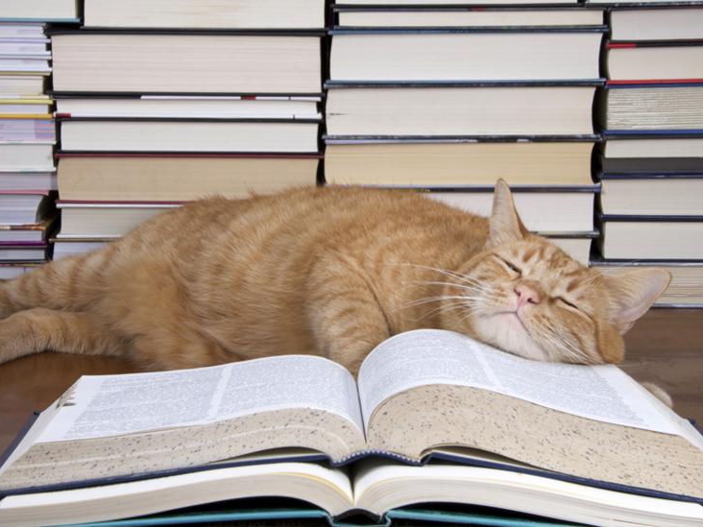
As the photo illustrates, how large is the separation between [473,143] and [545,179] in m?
0.22

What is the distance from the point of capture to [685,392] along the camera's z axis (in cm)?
183

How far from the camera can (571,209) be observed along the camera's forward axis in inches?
88.4

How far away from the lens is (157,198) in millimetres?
2210

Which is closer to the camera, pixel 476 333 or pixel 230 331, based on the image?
pixel 476 333

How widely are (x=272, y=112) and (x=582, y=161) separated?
86cm

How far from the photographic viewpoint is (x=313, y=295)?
1.76 meters

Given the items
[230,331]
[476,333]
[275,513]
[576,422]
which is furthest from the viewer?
[230,331]

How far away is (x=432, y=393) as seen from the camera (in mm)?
1227

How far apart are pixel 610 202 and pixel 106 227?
143 centimetres

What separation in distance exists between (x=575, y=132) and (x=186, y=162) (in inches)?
42.0

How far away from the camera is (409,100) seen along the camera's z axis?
2154 millimetres

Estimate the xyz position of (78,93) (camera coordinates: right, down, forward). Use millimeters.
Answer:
(-731, -455, 2083)

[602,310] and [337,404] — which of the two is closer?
[337,404]

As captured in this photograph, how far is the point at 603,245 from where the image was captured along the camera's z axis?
90.1 inches

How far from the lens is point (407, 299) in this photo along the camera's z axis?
174 cm

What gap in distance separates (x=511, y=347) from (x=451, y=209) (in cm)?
60

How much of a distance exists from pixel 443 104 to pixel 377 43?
0.24 m

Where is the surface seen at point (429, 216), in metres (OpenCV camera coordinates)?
(0.19, -0.12, 1.95)

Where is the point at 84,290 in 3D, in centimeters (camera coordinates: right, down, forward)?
(-73, 7, 213)

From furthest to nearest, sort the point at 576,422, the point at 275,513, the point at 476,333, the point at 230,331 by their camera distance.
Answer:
1. the point at 230,331
2. the point at 476,333
3. the point at 576,422
4. the point at 275,513

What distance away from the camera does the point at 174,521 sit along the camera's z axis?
1046mm

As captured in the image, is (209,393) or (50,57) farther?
(50,57)
